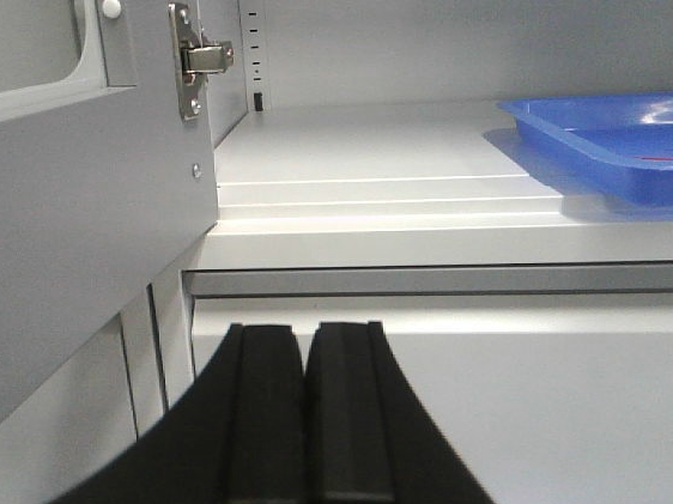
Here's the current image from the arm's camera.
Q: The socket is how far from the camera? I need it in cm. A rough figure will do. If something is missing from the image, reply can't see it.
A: can't see it
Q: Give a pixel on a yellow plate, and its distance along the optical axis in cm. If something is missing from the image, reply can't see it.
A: can't see it
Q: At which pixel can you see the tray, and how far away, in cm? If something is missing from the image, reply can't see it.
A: column 557, row 128, 42 centimeters
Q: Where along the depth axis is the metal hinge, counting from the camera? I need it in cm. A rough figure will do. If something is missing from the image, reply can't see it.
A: 31 centimeters.
